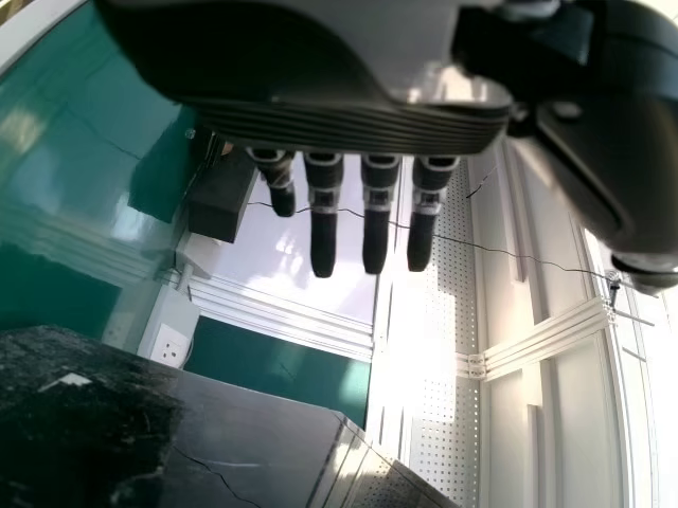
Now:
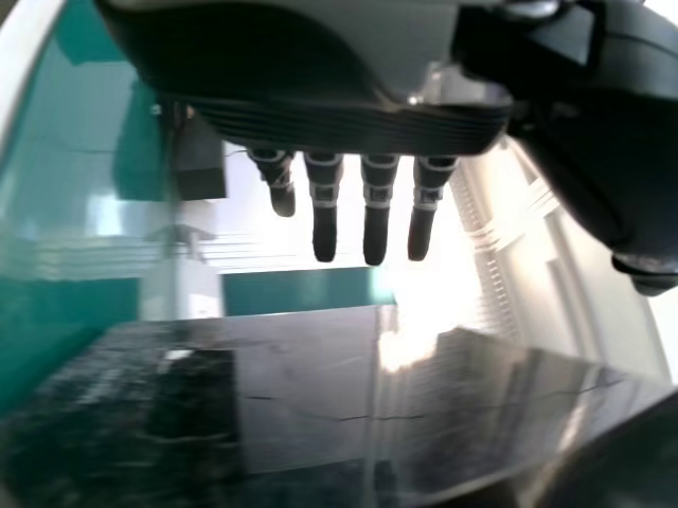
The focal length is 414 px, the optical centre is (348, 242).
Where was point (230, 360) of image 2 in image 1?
[116, 407]
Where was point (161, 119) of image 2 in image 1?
[194, 145]
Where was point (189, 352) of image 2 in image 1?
[87, 383]
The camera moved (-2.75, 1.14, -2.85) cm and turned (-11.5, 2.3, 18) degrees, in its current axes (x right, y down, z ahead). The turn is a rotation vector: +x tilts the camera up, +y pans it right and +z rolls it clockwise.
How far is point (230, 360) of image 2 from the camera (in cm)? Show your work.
Same point in image 1: (116, 407)
Lens distortion: too large to triangulate
Depth by eye ≈ 19.5 cm
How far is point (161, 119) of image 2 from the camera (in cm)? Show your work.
Same point in image 1: (194, 145)
Lens distortion: too large to triangulate
Depth by eye ≈ 55.1 cm
